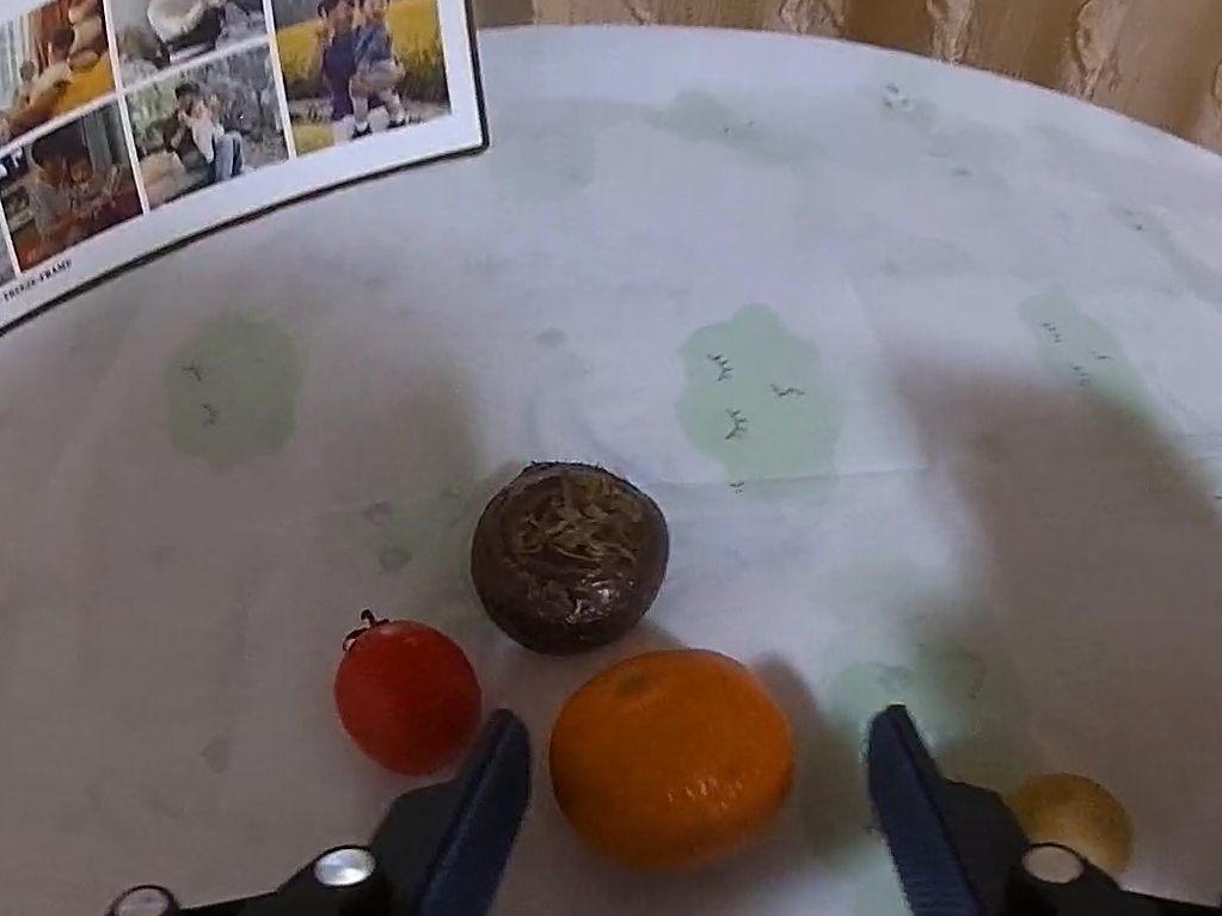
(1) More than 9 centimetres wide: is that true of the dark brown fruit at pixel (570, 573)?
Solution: No.
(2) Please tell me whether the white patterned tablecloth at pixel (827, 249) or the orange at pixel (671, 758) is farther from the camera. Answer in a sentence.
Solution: Of the pair the white patterned tablecloth at pixel (827, 249) and the orange at pixel (671, 758), the one farther out is the white patterned tablecloth.
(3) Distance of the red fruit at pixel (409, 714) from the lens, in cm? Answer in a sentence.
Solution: The z-distance from the camera to the red fruit at pixel (409, 714) is 11.5 centimetres.
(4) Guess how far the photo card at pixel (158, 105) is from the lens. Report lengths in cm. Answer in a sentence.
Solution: The distance between the lens and the photo card at pixel (158, 105) is 18.9 centimetres.
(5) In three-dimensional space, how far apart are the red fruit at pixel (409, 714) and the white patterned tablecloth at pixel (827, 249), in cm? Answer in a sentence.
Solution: The distance separating the red fruit at pixel (409, 714) and the white patterned tablecloth at pixel (827, 249) is roughly 20.6 centimetres.
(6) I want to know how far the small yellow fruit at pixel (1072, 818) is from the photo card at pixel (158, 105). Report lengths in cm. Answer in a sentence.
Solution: The small yellow fruit at pixel (1072, 818) and the photo card at pixel (158, 105) are 35.7 centimetres apart.
